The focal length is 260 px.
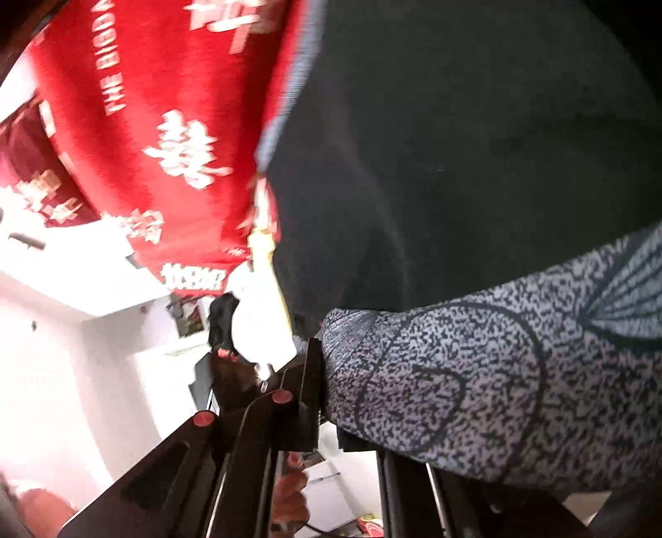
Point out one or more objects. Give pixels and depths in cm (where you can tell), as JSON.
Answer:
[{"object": "blanket", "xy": [166, 104], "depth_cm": 29.5}, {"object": "waistband", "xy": [476, 373]}]

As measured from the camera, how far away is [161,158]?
1.386ft

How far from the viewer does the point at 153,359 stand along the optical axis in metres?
2.70

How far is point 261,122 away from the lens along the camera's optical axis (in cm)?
38.7

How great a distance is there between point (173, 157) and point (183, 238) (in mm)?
408

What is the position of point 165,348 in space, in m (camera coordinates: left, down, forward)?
(2.091, 0.863, 2.785)

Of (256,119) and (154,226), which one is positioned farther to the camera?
(154,226)

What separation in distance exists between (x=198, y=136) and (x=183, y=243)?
20.77 inches

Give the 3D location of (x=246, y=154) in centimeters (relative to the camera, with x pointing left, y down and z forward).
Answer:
(16.2, -26.1, 45.7)

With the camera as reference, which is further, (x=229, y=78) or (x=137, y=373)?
(x=137, y=373)

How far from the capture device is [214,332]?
1360 millimetres

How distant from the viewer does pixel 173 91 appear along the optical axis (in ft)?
0.90

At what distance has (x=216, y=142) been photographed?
0.40 m

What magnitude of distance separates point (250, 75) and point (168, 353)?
3.42m

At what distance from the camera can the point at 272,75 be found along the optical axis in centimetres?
29.0

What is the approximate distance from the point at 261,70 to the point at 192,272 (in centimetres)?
103.8

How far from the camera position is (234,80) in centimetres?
28.4

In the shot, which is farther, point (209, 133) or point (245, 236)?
point (245, 236)
